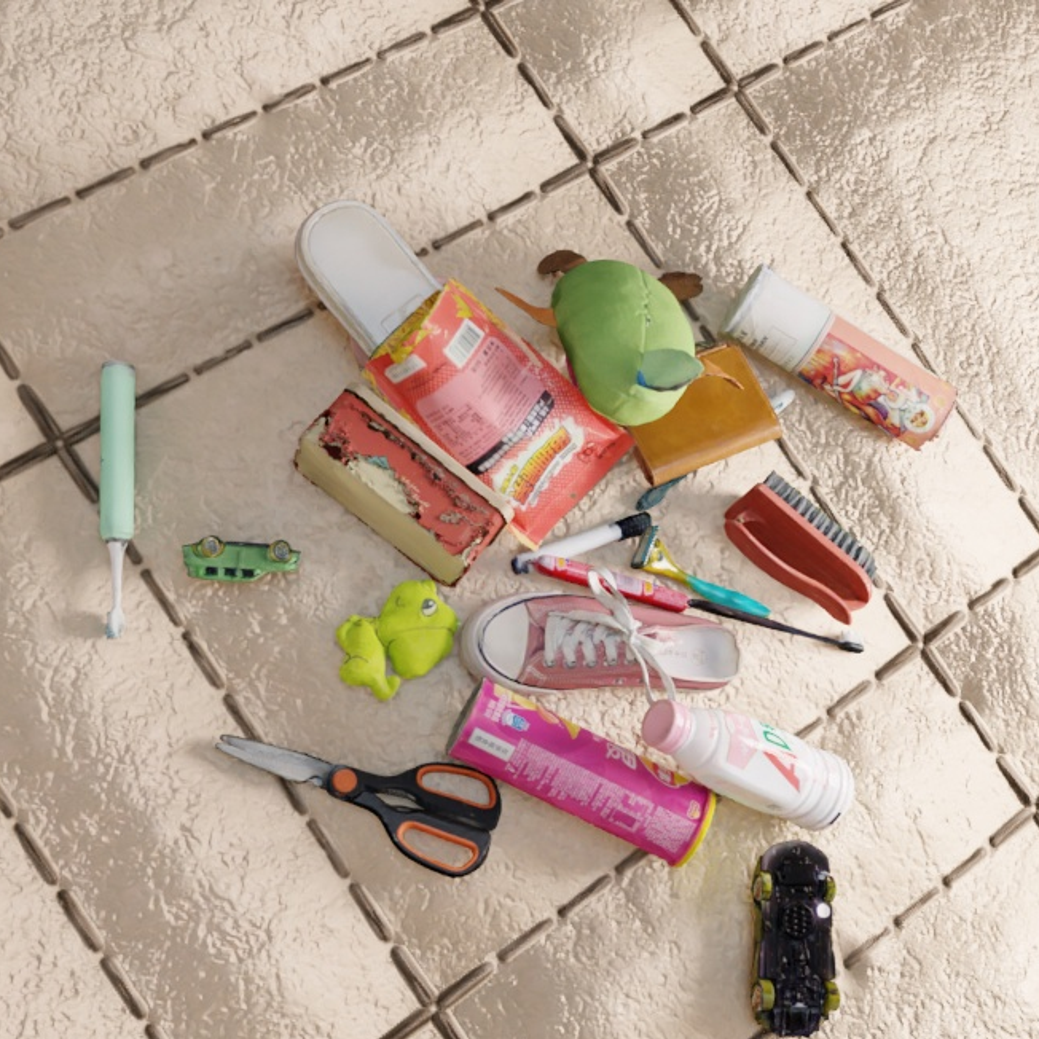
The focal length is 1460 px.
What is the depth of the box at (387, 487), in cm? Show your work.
Edges: (316, 418), (482, 554)
Real span parallel to the image plane ≈ 17.2 cm
Apparent span = √((482 - 316)² + (554 - 418)²) = 215 px
Distance from the camera = focal length · real span / apparent span = 1460 · 17.2 / 215 = 116.8 cm
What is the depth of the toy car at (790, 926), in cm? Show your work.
Edges: (795, 840), (796, 1037)
Real span parallel to the image plane ≈ 16.1 cm
Apparent span = √((796 - 795)² + (1037 - 840)²) = 197 px
Distance from the camera = focal length · real span / apparent span = 1460 · 16.1 / 197 = 119.3 cm
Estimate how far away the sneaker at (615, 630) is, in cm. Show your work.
Edges: (462, 631), (736, 639)
Real span parallel to the image plane ≈ 22.3 cm
Apparent span = √((736 - 462)² + (639 - 631)²) = 274 px
Distance from the camera = focal length · real span / apparent span = 1460 · 22.3 / 274 = 118.8 cm
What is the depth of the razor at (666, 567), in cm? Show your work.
Edges: (634, 552), (771, 613)
Real span parallel to the image plane ≈ 12.8 cm
Apparent span = √((771 - 634)² + (613 - 552)²) = 150 px
Distance from the camera = focal length · real span / apparent span = 1460 · 12.8 / 150 = 124.6 cm
